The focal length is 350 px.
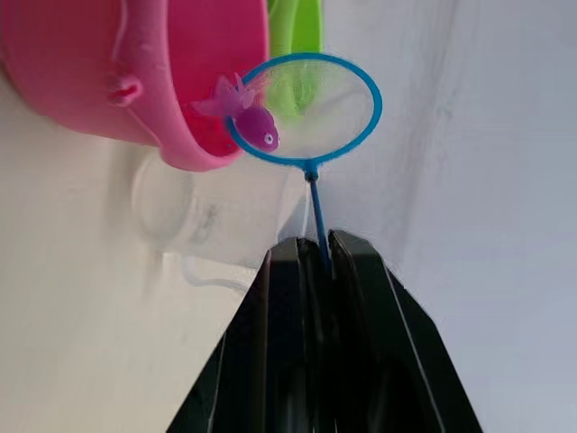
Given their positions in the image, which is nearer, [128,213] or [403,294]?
[403,294]

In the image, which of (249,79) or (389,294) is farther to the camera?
(249,79)

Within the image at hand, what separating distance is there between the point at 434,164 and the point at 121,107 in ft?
2.127

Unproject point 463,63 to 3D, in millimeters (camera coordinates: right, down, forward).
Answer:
(310, -268, 617)

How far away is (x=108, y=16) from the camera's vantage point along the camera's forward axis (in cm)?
10.2

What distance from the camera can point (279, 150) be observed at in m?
0.158

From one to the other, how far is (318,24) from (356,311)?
0.313 meters

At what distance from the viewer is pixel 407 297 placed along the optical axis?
67 mm

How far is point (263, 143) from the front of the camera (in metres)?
0.162

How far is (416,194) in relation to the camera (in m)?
0.684

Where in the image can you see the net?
(306,111)

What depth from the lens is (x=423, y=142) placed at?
2.165 feet

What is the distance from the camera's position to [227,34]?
7.38 inches

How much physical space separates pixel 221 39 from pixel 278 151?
3.09 inches

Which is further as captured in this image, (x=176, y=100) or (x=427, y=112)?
(x=427, y=112)

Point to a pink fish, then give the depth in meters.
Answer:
[253, 124], 0.169 meters

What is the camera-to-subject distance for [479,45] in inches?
23.95

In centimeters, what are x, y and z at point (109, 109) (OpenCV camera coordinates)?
(-6.2, -3.7, 12.2)
